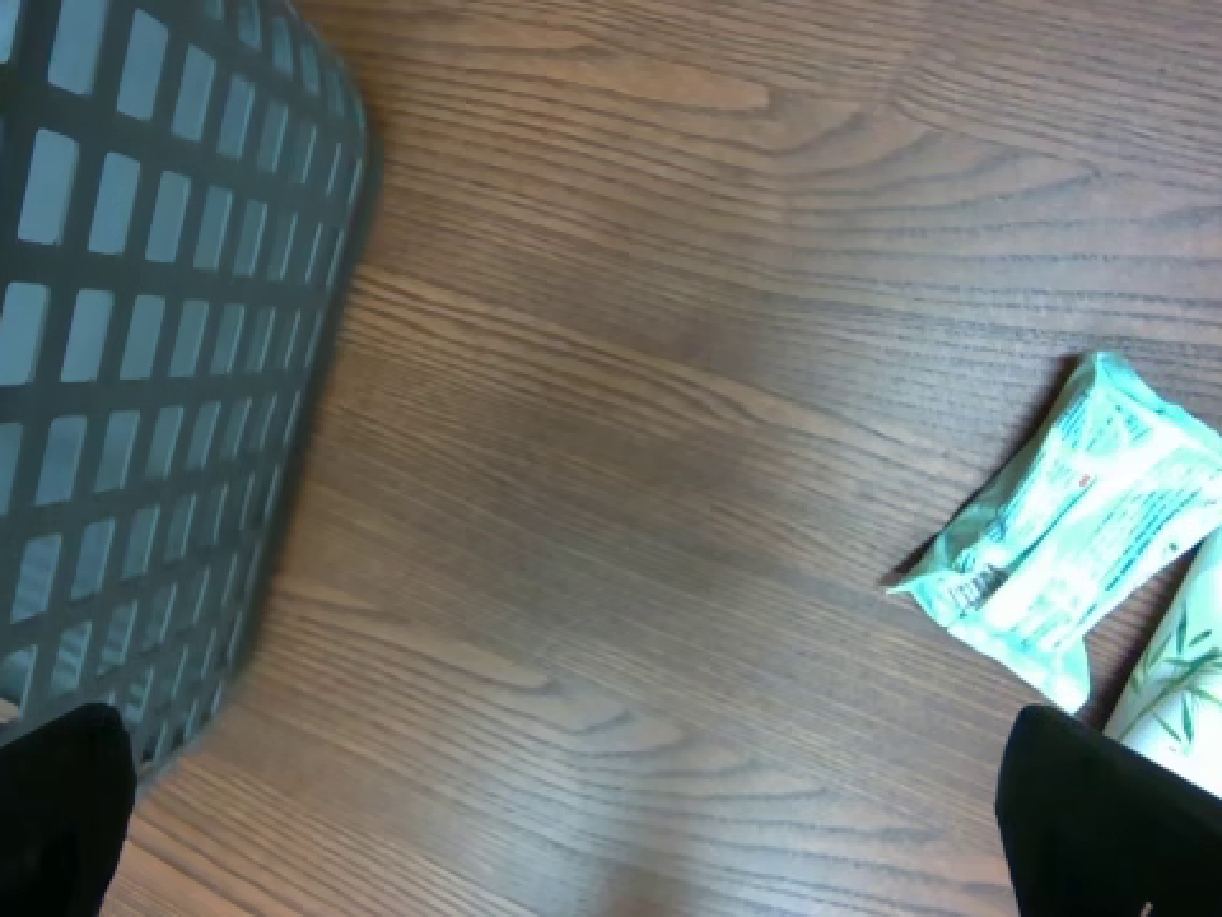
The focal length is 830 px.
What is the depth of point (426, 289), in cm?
39.9
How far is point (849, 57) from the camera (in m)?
0.344
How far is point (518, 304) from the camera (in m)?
0.389
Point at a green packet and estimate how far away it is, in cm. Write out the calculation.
Position in the image: (1126, 480)
Edge pixels: (982, 654), (1183, 410)
Span in pixels = sqrt((1183 - 982)^2 + (654 - 410)^2) = 316 px
Real span ≈ 11.7 cm
Depth = focal length * real span / span in pixels = 830 * 11.7 / 316 = 30.7 cm
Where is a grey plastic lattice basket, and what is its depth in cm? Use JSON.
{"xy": [85, 164], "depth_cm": 20.1}
